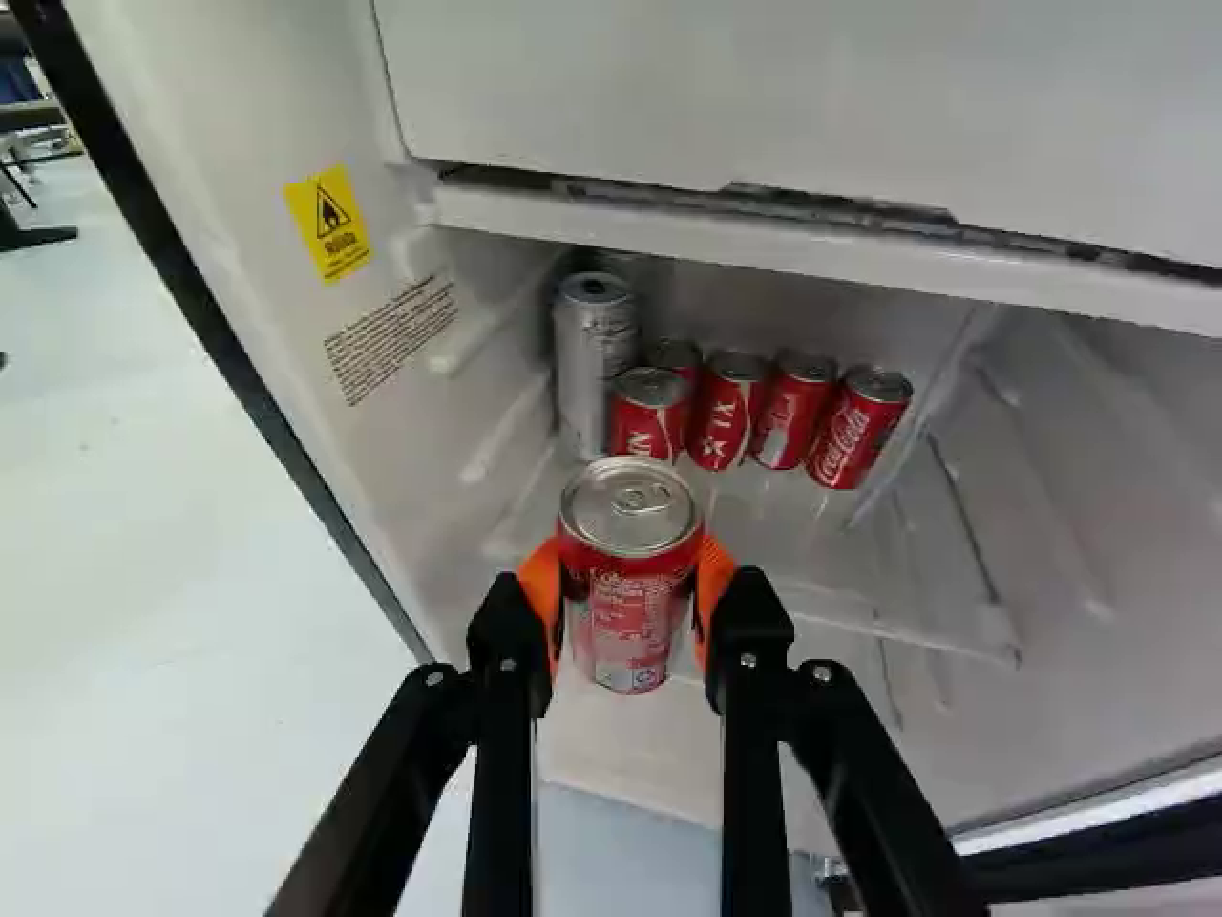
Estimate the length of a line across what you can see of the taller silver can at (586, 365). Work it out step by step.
Physical size ≈ 6.1 cm
Opposite edges: (556, 367), (633, 363)
Apparent size = √((633 − 556)² + (367 − 363)²) = 77 px
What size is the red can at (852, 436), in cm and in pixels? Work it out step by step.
Physical size ≈ 10.7 cm
Opposite edges: (828, 486), (885, 371)
Apparent size = √((885 − 828)² + (486 − 371)²) = 128 px
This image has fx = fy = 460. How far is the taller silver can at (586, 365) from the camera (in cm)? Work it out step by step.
Distance from the camera = focal length × physical size / apparent size = 460 × 6.1 / 77 = 36.4 cm
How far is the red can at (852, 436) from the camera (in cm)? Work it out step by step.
Distance from the camera = focal length × physical size / apparent size = 460 × 10.7 / 128 = 38.5 cm
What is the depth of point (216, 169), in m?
0.13
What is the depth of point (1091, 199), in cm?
14.2
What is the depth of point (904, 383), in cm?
36.7
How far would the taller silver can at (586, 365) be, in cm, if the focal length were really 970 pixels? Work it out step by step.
Distance from the camera = focal length × physical size / apparent size = 970 × 6.1 / 77 = 76.8 cm
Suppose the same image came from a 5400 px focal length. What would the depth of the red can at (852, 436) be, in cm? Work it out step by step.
Distance from the camera = focal length × physical size / apparent size = 5400 × 10.7 / 128 = 451.4 cm
